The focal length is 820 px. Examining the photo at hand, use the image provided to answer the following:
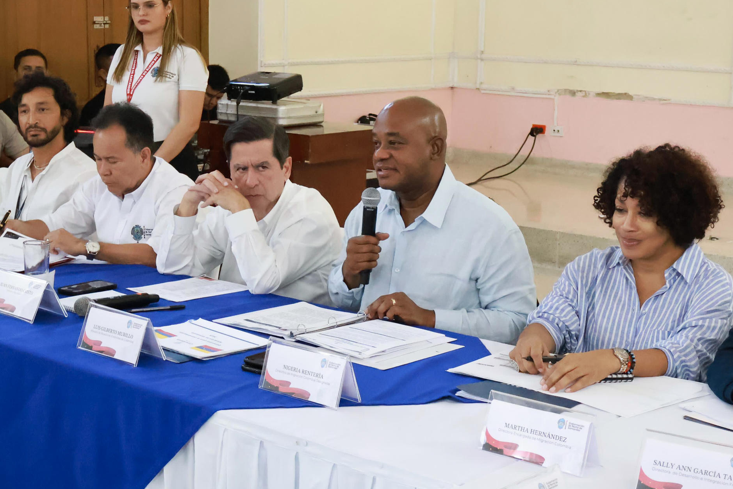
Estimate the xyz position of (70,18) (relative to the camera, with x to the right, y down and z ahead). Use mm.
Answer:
(-1885, -1435, 5228)

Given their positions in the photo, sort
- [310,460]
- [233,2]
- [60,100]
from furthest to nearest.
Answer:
1. [233,2]
2. [60,100]
3. [310,460]

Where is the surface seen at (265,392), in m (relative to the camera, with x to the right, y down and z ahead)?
(-0.19, 0.27, 1.53)

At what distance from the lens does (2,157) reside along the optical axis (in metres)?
4.64

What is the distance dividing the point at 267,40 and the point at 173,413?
4.71 metres

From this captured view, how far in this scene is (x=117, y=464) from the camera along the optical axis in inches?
62.0

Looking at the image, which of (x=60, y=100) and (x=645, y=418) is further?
(x=60, y=100)

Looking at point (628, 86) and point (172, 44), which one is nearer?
point (172, 44)

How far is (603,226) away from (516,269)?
3.26 metres

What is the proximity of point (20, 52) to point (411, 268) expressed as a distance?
3.62 metres

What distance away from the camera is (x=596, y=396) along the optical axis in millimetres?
1507

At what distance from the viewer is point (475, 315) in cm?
210

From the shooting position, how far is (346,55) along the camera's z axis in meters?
6.67

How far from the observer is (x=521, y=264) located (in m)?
2.16

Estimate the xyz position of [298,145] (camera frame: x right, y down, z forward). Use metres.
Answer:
(-0.33, -0.48, 3.97)

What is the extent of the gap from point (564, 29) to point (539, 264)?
2682mm

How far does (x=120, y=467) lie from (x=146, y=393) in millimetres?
165

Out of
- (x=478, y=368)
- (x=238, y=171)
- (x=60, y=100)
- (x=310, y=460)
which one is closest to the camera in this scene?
(x=310, y=460)

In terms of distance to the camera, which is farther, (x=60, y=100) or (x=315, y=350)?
(x=60, y=100)

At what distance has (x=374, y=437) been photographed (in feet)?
4.38

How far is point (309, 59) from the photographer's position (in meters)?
6.29

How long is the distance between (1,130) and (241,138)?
103 inches

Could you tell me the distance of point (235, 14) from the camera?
5.78 metres
